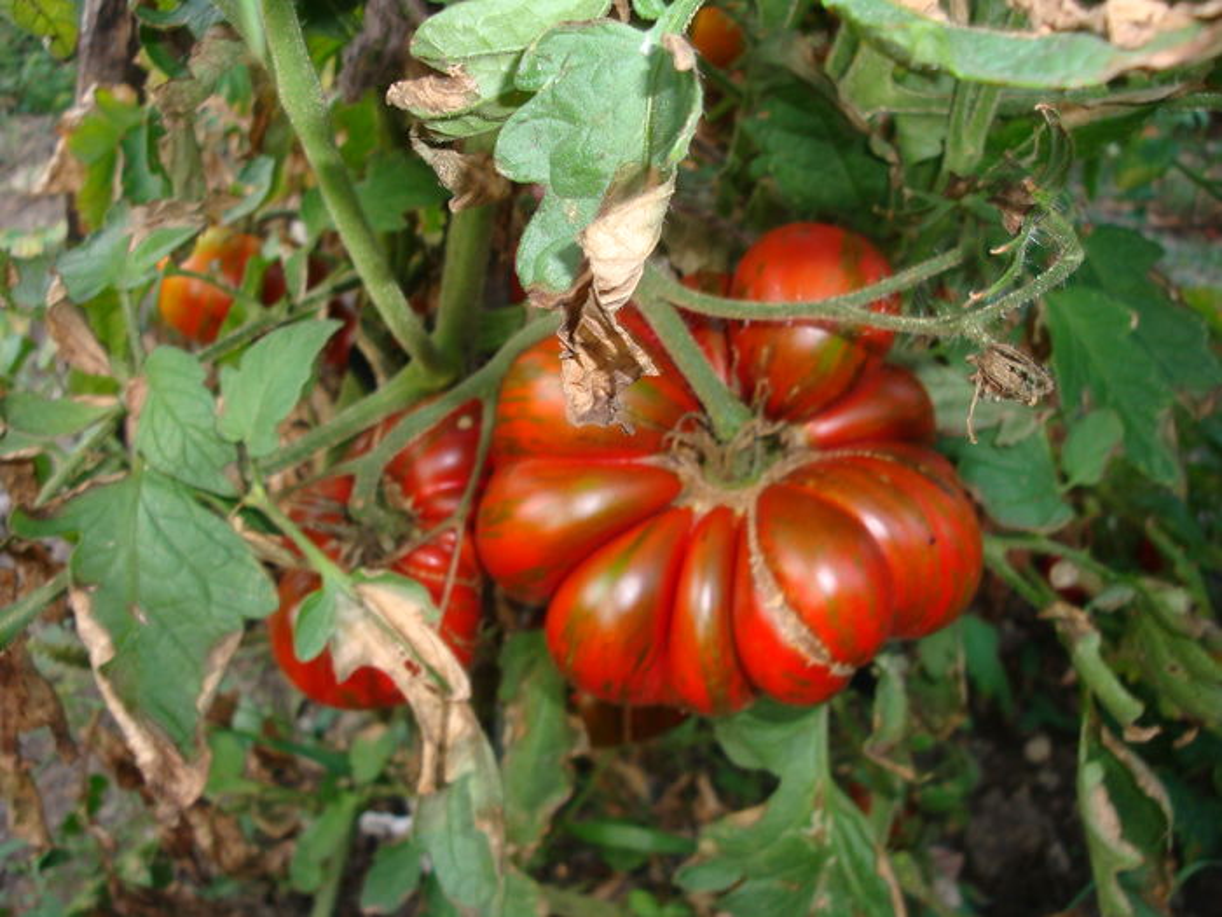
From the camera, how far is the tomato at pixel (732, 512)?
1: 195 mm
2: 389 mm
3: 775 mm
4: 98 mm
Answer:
2: 389 mm
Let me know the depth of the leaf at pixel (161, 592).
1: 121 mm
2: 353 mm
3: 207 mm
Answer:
2: 353 mm
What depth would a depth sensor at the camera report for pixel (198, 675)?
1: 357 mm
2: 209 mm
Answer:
1: 357 mm
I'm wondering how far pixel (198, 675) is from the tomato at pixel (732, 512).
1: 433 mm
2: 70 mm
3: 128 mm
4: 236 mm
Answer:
3: 128 mm
